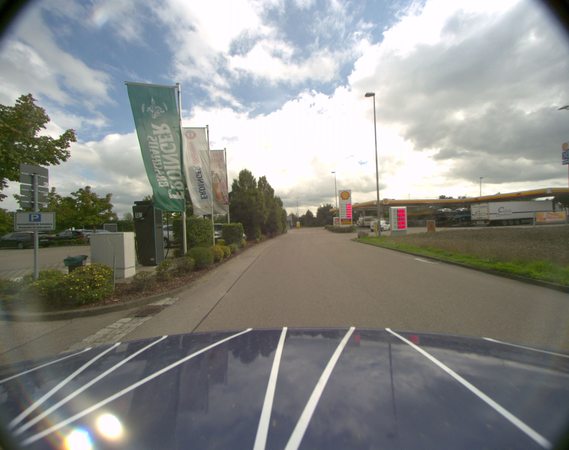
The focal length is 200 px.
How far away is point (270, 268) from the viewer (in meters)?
7.78

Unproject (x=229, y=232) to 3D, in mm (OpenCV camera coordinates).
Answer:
(-3098, 308, 11046)

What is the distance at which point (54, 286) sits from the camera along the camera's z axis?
4.28 metres

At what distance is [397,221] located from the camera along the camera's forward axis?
16.7 metres

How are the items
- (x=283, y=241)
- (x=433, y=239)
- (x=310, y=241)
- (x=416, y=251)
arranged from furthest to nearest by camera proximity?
1. (x=283, y=241)
2. (x=310, y=241)
3. (x=433, y=239)
4. (x=416, y=251)

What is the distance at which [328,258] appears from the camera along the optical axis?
377 inches

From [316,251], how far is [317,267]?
14.4 ft

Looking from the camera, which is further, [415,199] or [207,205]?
[415,199]

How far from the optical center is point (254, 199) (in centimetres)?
1557

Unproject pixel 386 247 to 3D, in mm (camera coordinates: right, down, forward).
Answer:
(5892, 1209, 11644)

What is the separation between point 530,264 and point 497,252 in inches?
66.1

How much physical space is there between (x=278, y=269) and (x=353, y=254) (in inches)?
195

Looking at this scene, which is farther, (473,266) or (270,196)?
(270,196)

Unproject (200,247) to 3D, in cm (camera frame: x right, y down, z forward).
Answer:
(-366, 86, 854)

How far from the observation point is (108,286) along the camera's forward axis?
14.8 ft

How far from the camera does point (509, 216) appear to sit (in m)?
33.3

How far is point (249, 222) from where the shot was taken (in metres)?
16.0

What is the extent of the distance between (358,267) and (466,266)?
335cm

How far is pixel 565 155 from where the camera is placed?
3104 inches

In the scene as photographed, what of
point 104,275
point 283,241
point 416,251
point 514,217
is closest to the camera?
point 104,275

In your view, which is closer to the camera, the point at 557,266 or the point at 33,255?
the point at 557,266

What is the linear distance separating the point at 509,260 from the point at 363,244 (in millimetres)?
8255

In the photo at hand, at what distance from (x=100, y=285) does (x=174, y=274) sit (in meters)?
2.45
